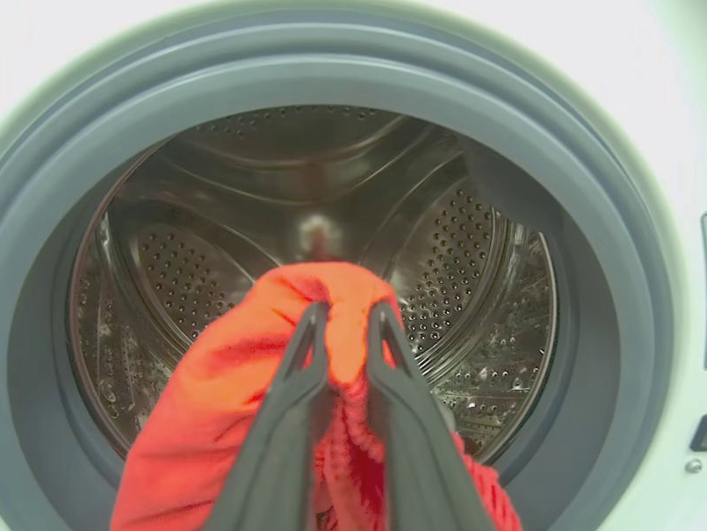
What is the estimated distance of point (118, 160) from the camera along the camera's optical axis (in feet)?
0.49

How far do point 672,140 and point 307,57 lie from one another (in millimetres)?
139

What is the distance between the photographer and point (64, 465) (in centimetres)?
22.5

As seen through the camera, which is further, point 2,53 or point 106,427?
point 106,427

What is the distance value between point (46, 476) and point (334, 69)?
0.776ft

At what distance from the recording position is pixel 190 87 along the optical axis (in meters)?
0.14

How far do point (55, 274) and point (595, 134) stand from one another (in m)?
0.24

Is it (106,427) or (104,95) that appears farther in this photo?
(106,427)

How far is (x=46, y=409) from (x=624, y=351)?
281mm

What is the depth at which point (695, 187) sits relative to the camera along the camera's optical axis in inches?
6.53

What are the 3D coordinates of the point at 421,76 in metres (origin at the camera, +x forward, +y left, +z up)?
(0.141, -0.023, 0.063)

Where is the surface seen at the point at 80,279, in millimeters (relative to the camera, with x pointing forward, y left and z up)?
(236, 153, -8)

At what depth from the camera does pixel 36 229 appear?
15.8 cm

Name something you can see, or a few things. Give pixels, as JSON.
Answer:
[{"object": "red cloth", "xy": [242, 376]}]

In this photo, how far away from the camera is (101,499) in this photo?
0.799 feet

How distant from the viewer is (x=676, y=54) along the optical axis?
0.473ft

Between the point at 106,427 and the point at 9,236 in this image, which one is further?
the point at 106,427

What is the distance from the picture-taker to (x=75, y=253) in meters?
0.22
